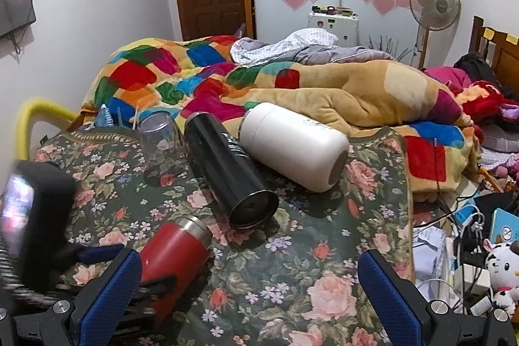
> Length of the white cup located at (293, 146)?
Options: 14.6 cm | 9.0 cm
14.6 cm
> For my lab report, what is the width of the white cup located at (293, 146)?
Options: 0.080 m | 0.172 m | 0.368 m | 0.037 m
0.080 m
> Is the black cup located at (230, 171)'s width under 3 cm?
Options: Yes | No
No
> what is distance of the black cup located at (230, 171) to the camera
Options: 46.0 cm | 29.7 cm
29.7 cm
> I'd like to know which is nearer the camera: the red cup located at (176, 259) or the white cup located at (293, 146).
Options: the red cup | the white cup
the red cup
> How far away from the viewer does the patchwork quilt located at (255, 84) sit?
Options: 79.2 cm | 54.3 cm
79.2 cm
